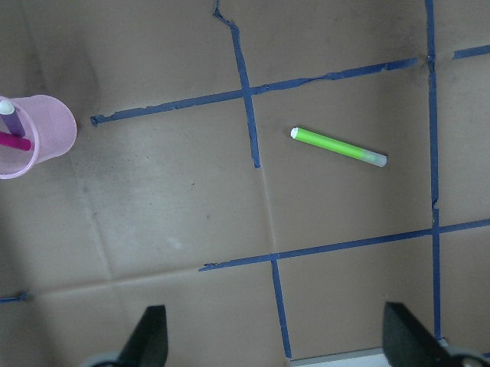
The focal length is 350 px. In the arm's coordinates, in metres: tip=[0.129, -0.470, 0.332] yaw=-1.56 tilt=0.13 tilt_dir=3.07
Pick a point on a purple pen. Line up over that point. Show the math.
Purple pen: at (8, 110)
Where the gripper would land: (258, 172)
Offset right in the picture: about -0.250 m
Offset up in the picture: about 0.092 m
Picture right, in the arm's axes = (cos(yaw), sin(yaw)) = (cos(-1.56), sin(-1.56)) = (0.011, -1.000)
Picture up, in the arm's axes = (-sin(yaw), cos(yaw)) = (1.000, 0.011)
Move = offset right * picture right + offset up * picture up = -0.250 * (0.011, -1.000) + 0.092 * (1.000, 0.011) = (0.089, 0.251) m
Goal = tip + move = (0.129, -0.470) + (0.089, 0.251) = (0.218, -0.219) m
Length of the move = sqrt(0.089^2 + 0.251^2) = 0.266 m
Lined up before the move (within 0.02 m)? 0.266 >= 0.02, so no
